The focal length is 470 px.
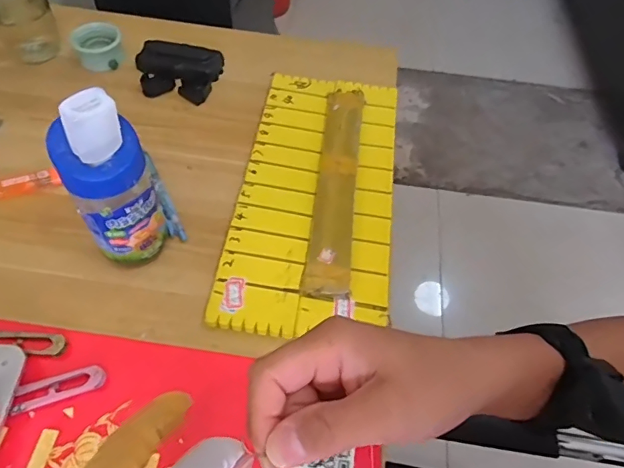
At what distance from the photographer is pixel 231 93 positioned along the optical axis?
60.6 cm

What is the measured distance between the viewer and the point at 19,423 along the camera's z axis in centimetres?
37.3

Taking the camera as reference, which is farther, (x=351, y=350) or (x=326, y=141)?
(x=326, y=141)

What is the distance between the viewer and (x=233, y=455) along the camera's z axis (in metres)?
0.211

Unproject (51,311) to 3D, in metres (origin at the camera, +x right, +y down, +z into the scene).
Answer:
(-0.235, 0.069, 0.428)

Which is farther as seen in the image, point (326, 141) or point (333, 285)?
point (326, 141)

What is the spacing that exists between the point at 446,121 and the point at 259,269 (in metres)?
1.337

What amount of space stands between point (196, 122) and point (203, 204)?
0.428ft

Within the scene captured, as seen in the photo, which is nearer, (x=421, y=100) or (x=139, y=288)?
(x=139, y=288)

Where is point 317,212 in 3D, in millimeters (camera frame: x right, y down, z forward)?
(6, -23, 490)

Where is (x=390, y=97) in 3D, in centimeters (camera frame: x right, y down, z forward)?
(10.1, -17.6, 59.7)

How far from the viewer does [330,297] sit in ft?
1.433

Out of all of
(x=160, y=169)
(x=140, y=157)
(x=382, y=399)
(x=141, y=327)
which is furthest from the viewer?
(x=160, y=169)

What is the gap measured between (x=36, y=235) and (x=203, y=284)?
18.3 cm

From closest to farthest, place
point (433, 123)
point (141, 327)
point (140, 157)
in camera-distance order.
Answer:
point (140, 157) → point (141, 327) → point (433, 123)

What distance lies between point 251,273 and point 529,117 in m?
1.465

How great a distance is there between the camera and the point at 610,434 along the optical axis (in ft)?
0.846

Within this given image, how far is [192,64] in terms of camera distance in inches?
23.89

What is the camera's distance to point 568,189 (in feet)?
4.771

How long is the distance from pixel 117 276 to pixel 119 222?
0.286 ft

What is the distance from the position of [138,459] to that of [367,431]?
0.336 ft

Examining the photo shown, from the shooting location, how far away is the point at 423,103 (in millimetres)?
1653

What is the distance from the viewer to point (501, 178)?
4.831 feet
